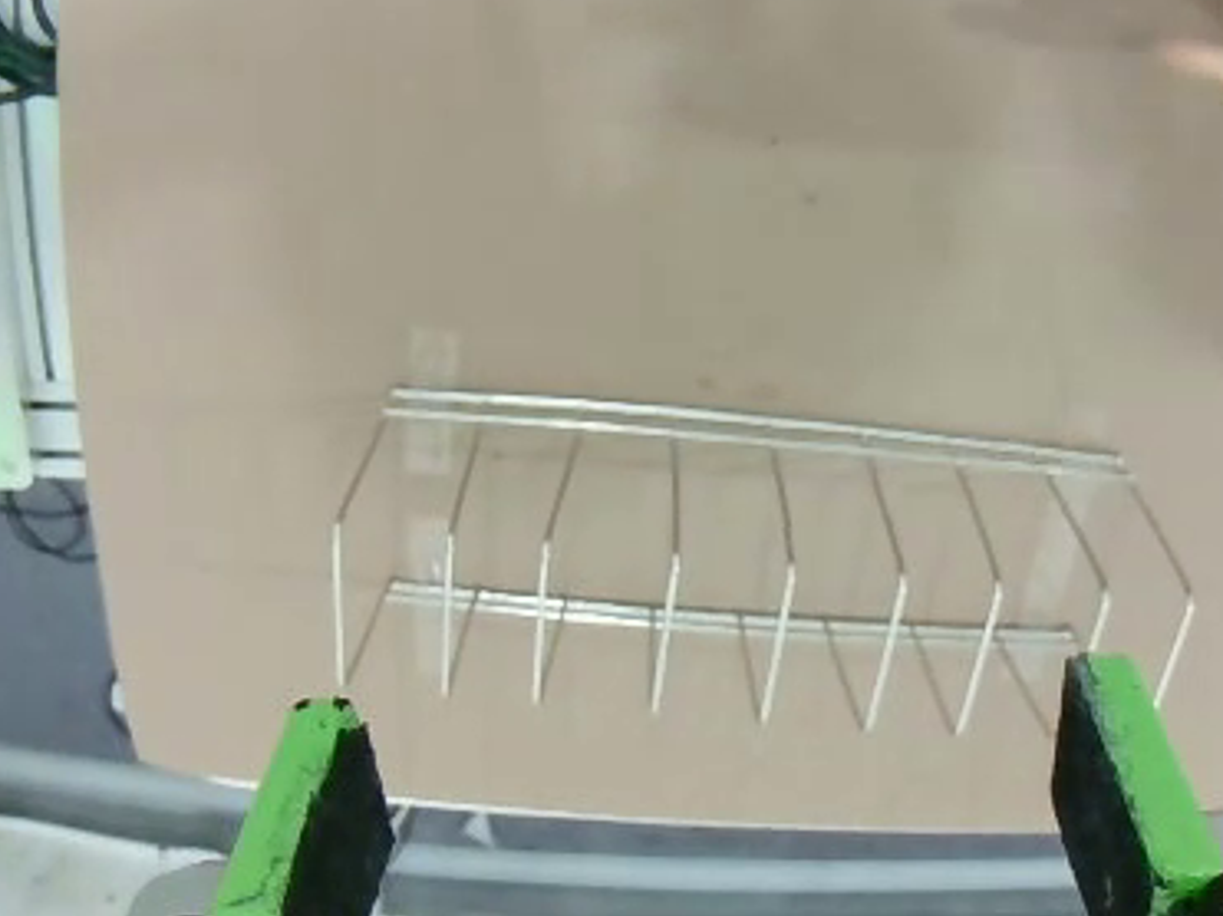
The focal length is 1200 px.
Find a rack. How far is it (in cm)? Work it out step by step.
Position in the image: (779, 555)
Edges: (333, 535), (1194, 603)
Apparent size = √((1194 − 333)² + (603 − 535)²) = 864 px
Physical size ≈ 38.2 cm
Depth = focal length × physical size / apparent size = 1200 × 38.2 / 864 = 53.1 cm
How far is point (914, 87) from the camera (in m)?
0.422
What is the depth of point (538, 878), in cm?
177.3
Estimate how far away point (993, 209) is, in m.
0.442
